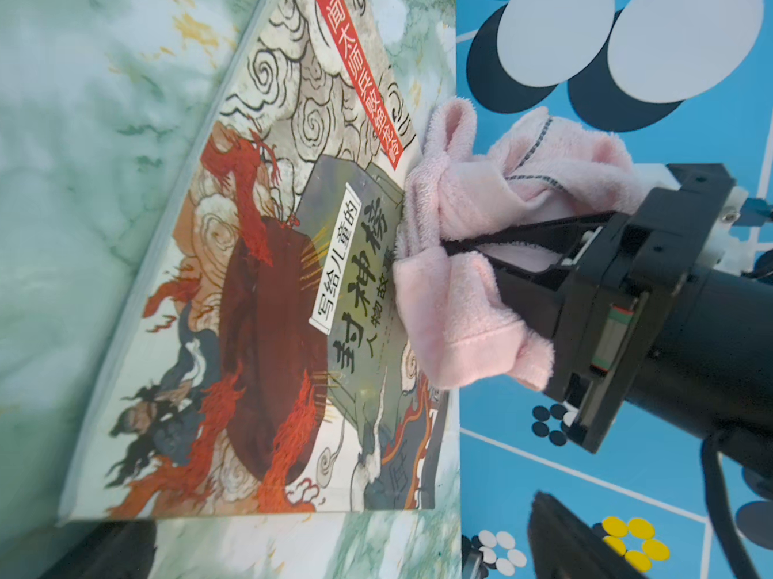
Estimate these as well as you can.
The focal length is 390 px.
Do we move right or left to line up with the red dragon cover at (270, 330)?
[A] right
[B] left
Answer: B
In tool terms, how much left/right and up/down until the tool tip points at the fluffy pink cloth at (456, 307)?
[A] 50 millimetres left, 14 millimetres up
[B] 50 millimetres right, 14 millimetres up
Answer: B
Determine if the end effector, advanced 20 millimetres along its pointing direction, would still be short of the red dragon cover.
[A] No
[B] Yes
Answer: B
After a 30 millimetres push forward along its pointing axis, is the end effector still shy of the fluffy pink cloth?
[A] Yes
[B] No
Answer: A
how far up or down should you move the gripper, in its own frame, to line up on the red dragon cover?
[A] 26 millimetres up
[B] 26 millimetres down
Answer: A
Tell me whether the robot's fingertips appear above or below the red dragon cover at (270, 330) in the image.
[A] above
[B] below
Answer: B
